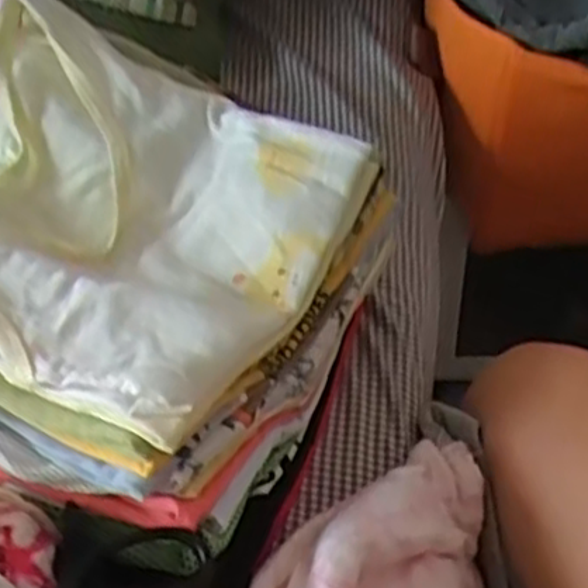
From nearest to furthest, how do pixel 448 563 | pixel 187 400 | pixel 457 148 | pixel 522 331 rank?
pixel 187 400
pixel 448 563
pixel 457 148
pixel 522 331

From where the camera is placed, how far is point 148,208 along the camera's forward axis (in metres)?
0.459

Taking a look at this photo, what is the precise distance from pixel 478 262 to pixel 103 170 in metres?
0.478

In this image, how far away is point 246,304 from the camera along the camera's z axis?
1.350 feet

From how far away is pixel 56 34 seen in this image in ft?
1.524

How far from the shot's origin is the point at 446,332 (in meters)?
0.975

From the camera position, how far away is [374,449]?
0.497 metres

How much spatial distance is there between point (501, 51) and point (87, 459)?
0.440 metres

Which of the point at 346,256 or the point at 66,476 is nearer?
the point at 66,476

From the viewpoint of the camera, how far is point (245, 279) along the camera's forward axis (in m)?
0.435

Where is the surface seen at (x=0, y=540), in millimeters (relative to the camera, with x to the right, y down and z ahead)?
(-124, 104, 380)

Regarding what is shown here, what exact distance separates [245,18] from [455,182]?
212mm

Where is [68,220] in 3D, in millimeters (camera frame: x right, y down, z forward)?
(-112, -36, 465)

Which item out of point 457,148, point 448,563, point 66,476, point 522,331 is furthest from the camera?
point 522,331

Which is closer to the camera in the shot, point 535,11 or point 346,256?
point 346,256

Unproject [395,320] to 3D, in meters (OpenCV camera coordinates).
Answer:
(0.062, 0.016, 0.558)

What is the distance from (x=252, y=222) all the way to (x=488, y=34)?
0.320 metres

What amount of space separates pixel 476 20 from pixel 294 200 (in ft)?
1.029

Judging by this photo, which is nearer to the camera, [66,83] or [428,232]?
[66,83]

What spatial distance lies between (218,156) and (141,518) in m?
0.183

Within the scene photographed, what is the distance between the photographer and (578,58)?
66.8 cm

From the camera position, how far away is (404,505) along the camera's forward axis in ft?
1.422

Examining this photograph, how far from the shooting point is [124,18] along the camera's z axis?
0.660 metres
